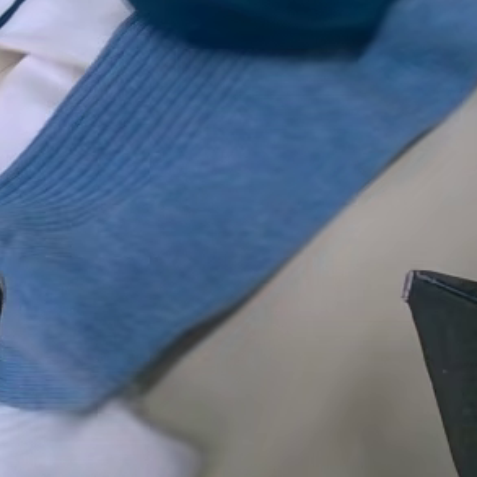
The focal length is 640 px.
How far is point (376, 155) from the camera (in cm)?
16.9
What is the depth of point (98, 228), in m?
0.167
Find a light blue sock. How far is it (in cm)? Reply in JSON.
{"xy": [188, 166], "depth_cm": 17.4}
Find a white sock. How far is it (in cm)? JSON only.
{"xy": [54, 10], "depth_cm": 24.0}
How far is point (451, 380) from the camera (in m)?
0.090
